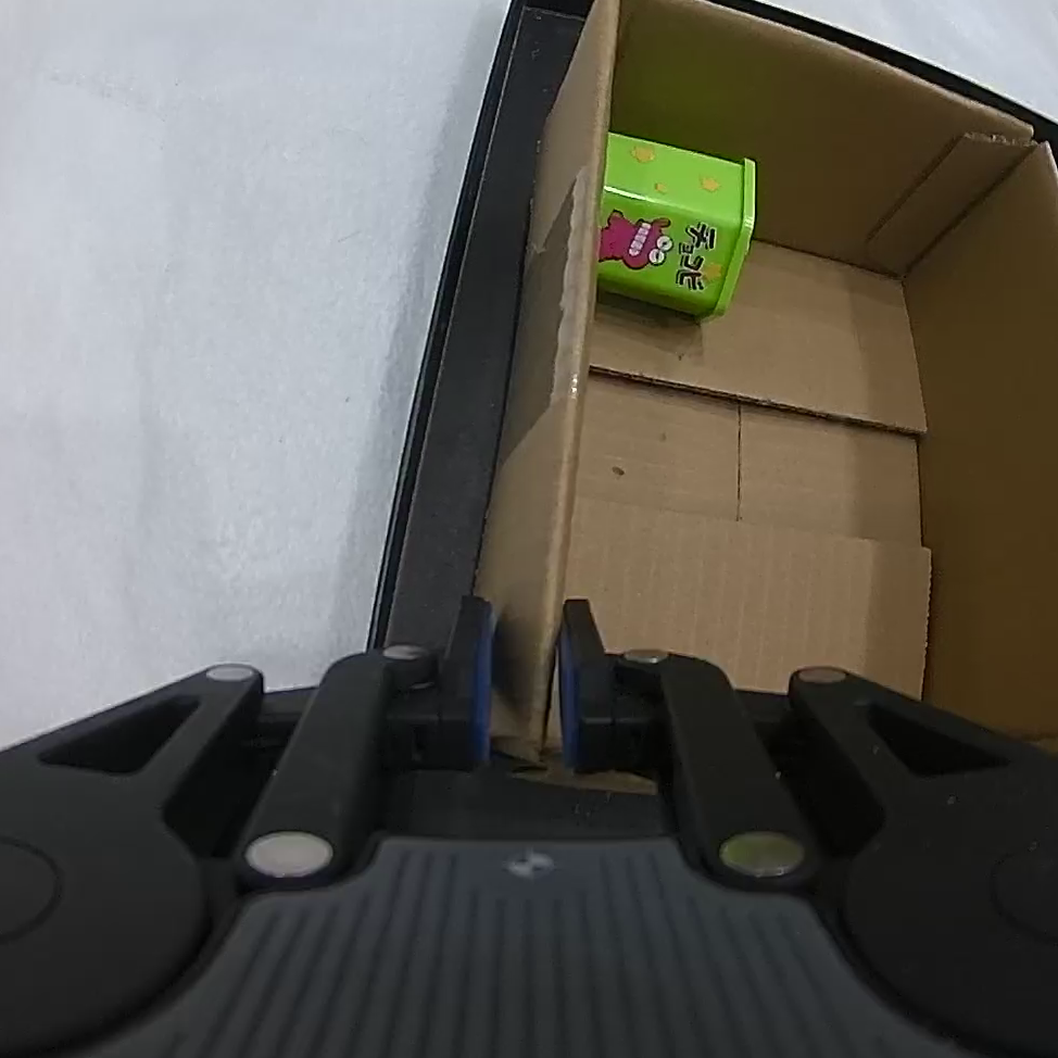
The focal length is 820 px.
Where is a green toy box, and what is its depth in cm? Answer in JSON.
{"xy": [678, 212], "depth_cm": 23.6}
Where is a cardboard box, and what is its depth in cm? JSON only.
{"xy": [865, 467], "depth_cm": 27.7}
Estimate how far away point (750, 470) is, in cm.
26.9
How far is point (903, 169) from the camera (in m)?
0.257
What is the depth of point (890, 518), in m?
0.272
